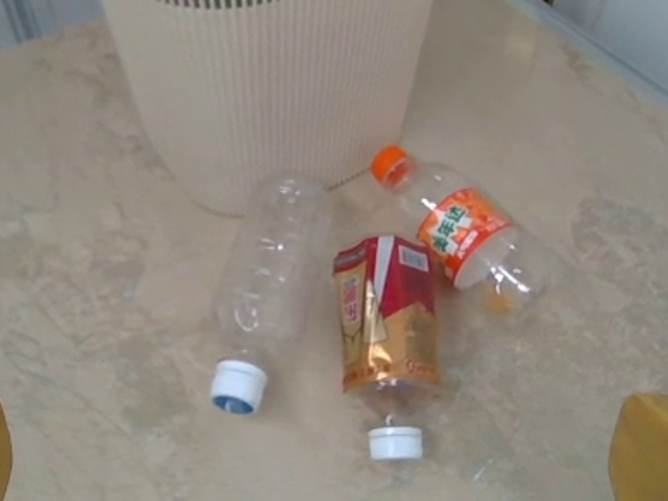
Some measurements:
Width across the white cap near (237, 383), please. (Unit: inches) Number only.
1.2
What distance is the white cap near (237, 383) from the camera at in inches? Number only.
15.4
